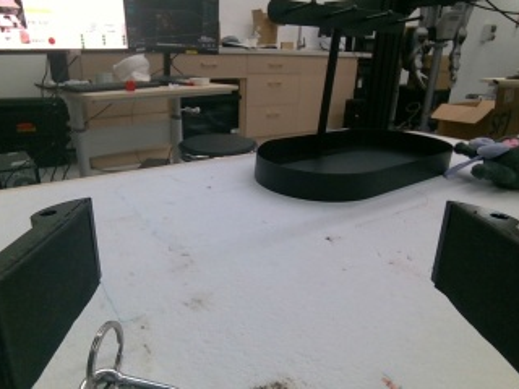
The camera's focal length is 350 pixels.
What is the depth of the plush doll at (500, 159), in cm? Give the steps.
Physical size ≈ 5.3 cm
Edges: (499, 184), (502, 138)
Size in pixels = sqrt((502 - 499)^2 + (184 - 138)^2) = 46 px
Depth = focal length * physical size / size in pixels = 350 * 5.3 / 46 = 40.3 cm
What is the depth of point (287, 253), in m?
0.262
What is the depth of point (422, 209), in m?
0.342
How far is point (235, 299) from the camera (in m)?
0.212
